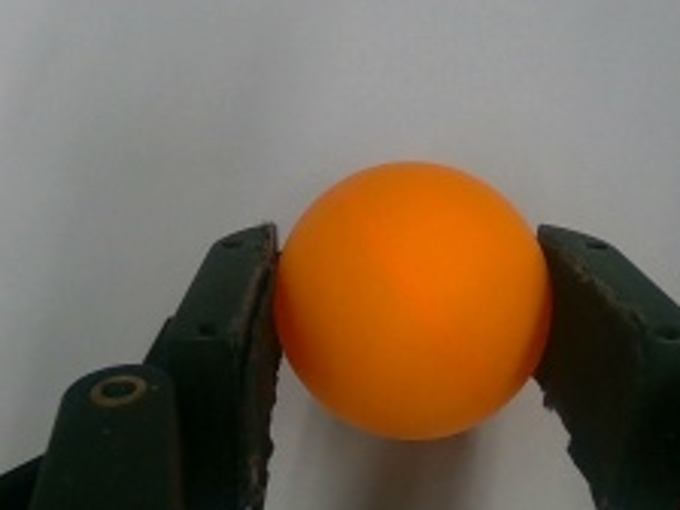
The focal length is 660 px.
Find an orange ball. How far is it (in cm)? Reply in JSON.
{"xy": [414, 283], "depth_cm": 7.5}
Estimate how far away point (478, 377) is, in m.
0.076
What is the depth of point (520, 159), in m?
0.143
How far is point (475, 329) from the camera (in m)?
0.075
